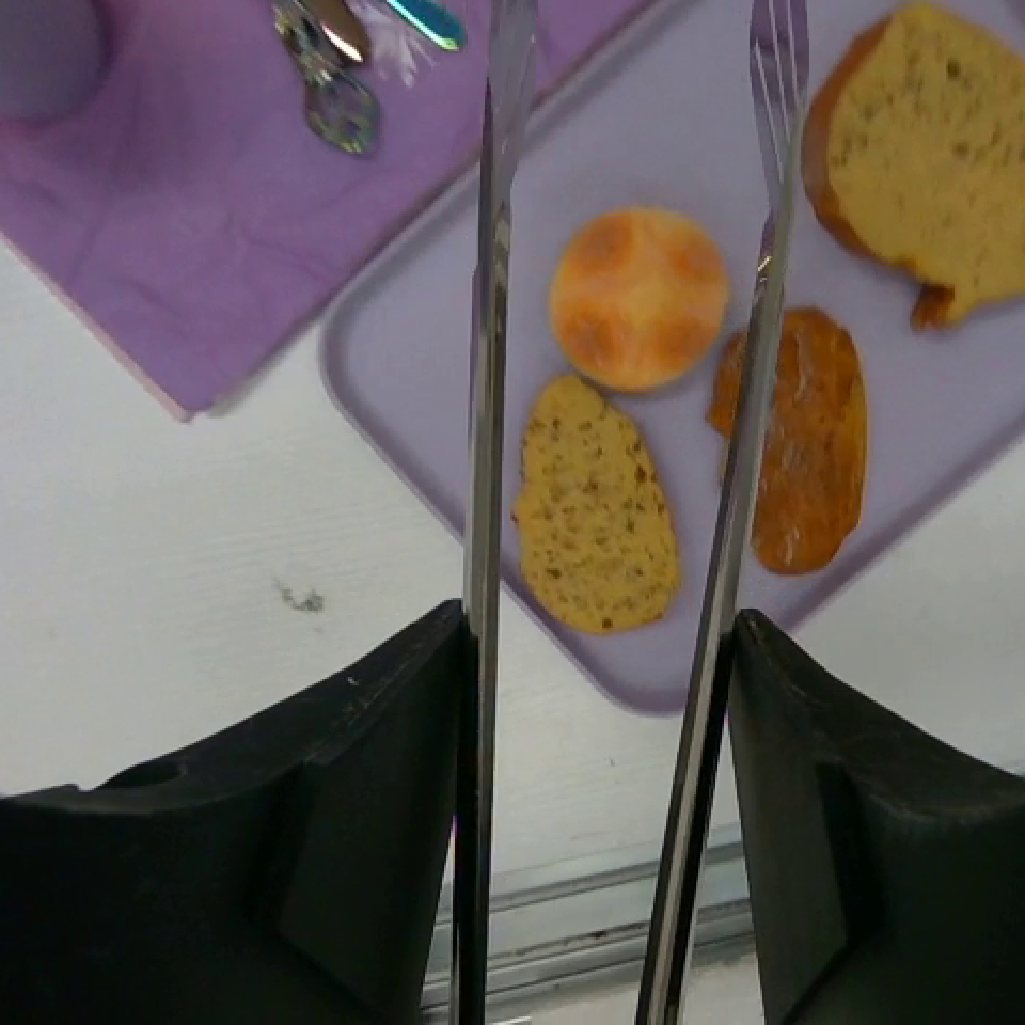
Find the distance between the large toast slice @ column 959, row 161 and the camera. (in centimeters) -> Around 30.8 centimeters
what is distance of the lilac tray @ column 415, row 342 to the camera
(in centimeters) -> Around 32.9 centimeters
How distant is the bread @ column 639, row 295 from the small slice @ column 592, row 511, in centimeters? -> Around 8.2 centimeters
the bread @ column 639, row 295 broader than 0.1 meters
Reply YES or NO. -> NO
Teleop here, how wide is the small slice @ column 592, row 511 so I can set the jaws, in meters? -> Around 0.060 meters
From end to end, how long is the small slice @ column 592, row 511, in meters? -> Around 0.100 meters
